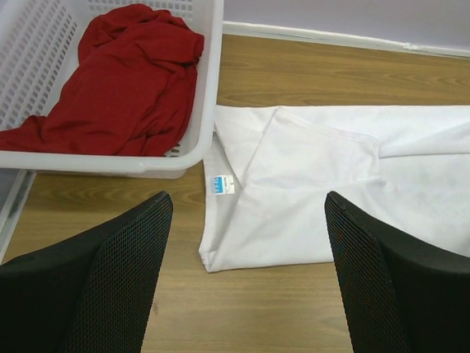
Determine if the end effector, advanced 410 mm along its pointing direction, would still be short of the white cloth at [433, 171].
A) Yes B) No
B
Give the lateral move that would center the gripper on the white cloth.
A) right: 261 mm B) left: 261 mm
A
